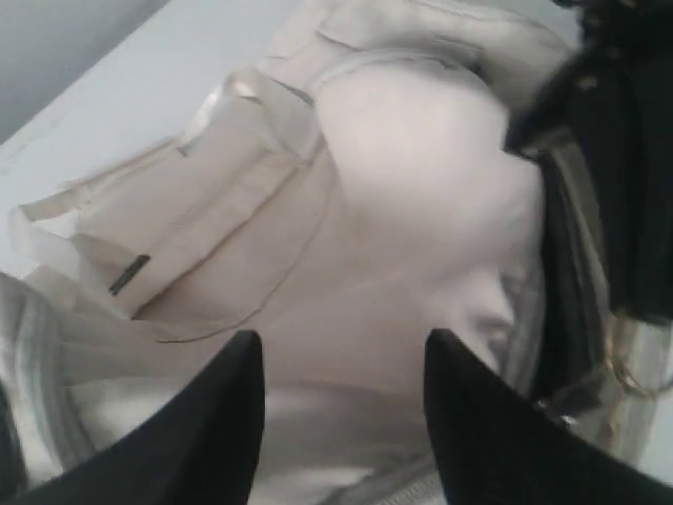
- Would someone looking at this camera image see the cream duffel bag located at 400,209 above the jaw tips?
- Yes
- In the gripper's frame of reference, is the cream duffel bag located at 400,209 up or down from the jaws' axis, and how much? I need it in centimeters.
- 3.1 centimeters down
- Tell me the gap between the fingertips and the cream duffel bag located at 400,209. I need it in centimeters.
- Around 21.3 centimeters
